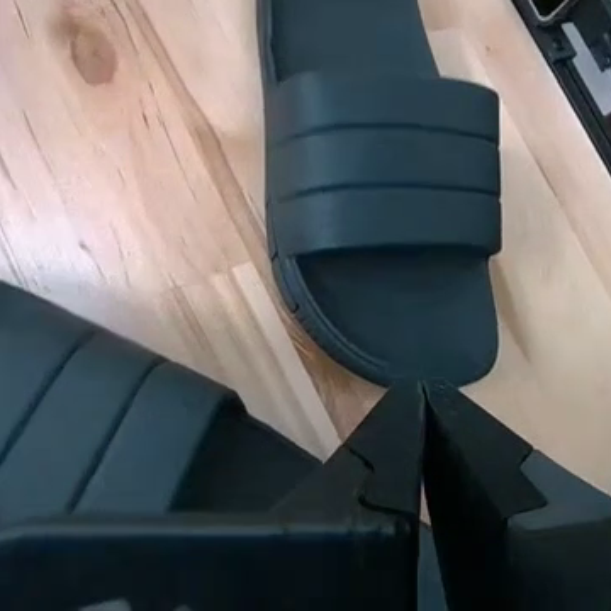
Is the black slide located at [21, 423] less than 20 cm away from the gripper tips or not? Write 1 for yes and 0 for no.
1

